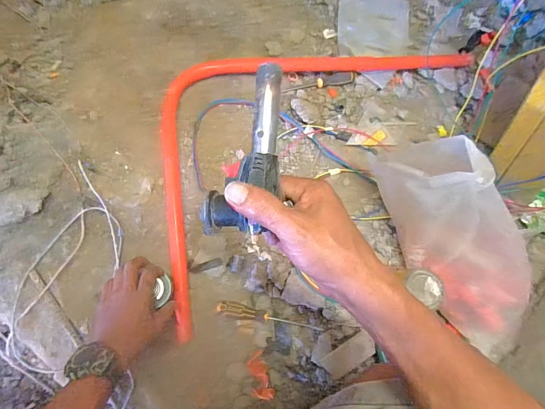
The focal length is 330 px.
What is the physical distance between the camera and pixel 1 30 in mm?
775

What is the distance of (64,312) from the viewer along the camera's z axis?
0.597 metres

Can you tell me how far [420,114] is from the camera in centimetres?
94.6

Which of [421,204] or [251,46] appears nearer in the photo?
[421,204]

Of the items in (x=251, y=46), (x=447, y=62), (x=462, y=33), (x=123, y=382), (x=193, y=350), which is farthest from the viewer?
(x=462, y=33)

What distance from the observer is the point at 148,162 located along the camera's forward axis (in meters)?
0.733

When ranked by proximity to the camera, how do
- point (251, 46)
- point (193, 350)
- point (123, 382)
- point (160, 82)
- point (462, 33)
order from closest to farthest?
1. point (123, 382)
2. point (193, 350)
3. point (160, 82)
4. point (251, 46)
5. point (462, 33)

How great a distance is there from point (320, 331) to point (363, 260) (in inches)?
19.50

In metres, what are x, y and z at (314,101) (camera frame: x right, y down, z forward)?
(0.103, -0.264, 0.873)

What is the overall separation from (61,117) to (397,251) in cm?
79.4

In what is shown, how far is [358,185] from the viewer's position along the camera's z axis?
0.828 meters

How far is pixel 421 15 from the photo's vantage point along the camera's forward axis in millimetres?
1067

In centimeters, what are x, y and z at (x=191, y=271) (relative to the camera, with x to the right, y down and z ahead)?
(-17.9, 14.6, 71.1)

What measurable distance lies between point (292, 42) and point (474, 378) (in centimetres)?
86.0

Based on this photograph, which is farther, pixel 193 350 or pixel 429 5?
pixel 429 5

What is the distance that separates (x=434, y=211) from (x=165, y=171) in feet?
1.782

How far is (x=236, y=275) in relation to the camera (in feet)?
2.351

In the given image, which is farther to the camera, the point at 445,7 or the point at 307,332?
the point at 445,7

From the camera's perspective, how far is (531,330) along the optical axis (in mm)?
717

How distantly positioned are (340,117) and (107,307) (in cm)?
68.8

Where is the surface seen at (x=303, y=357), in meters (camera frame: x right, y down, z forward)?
(0.060, 0.313, 0.692)

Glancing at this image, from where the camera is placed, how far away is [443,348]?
0.858 ft

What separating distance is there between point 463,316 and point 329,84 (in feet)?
2.030
